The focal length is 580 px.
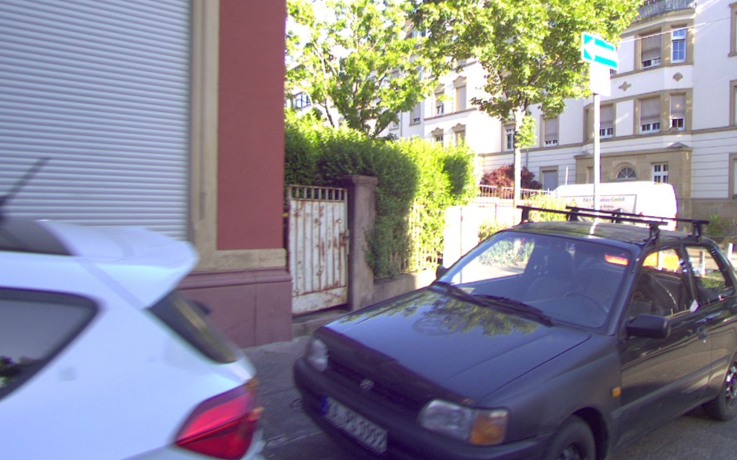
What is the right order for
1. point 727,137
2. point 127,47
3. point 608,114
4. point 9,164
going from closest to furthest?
1. point 9,164
2. point 127,47
3. point 727,137
4. point 608,114

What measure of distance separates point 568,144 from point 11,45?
3225 cm

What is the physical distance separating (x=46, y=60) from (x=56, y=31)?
245 millimetres

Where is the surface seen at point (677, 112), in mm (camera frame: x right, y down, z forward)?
(14790, -5412, 26833)

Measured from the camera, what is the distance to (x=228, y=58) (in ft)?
18.2

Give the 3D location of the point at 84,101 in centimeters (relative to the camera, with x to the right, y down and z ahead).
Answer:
(-237, -103, 497)

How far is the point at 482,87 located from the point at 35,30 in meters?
13.2

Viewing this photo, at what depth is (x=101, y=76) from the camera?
504 centimetres

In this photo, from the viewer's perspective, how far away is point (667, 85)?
88.0 feet

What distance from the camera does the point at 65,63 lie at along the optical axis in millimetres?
4870

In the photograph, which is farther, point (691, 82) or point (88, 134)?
point (691, 82)

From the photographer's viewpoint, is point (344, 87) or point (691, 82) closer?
point (344, 87)

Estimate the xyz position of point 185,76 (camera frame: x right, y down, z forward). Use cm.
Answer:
(-170, -138, 548)

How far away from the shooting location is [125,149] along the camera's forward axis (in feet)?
17.1

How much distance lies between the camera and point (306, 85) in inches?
901

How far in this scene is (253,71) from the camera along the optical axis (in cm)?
569

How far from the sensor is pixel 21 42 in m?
4.68

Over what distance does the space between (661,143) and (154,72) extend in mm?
27293

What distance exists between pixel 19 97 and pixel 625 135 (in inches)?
1186

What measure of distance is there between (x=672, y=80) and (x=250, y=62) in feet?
87.8

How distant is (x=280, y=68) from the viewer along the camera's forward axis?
584cm

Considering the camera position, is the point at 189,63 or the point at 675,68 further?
the point at 675,68

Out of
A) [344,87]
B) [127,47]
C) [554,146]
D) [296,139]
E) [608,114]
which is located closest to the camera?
[127,47]
